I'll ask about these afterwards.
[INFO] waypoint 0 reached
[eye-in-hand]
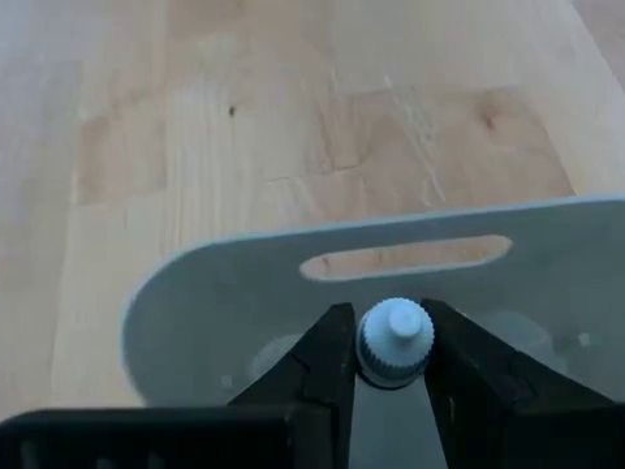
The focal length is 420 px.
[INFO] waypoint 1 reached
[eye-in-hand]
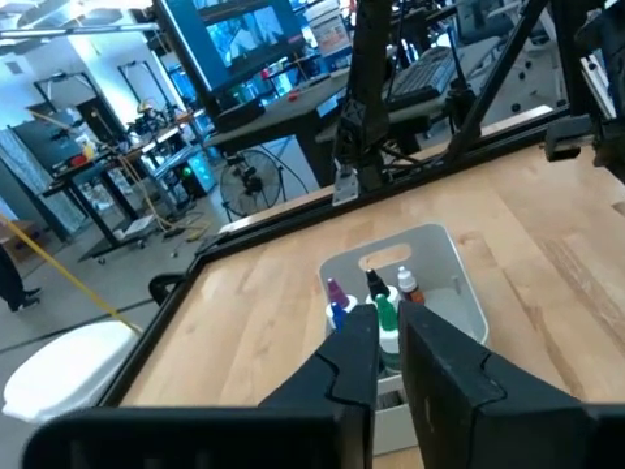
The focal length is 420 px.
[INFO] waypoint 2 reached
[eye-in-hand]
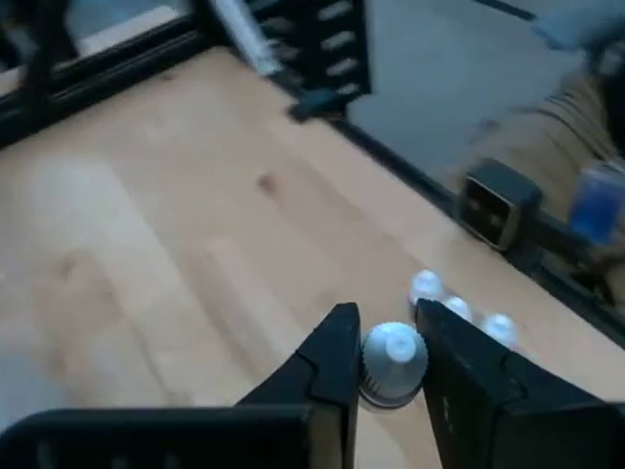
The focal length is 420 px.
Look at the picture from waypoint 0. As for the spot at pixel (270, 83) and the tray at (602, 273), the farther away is the spot at pixel (270, 83).
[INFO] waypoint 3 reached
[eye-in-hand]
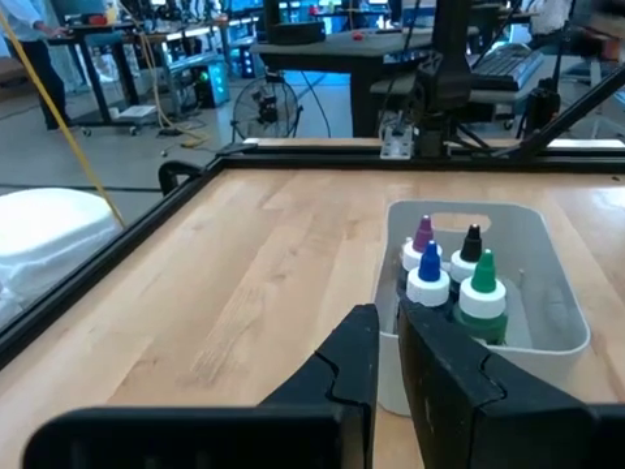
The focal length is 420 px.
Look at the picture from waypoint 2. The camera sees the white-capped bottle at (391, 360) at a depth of 8.1 centimeters.
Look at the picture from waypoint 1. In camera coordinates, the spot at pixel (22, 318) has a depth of 381.2 centimeters.
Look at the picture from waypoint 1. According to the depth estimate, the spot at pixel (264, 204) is 332.6 centimeters from the camera.
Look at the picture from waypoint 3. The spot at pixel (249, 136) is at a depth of 322.9 centimeters.
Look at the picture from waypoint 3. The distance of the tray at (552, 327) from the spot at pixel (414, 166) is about 42.5 centimeters.
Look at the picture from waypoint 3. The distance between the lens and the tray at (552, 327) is 29.4 centimeters.
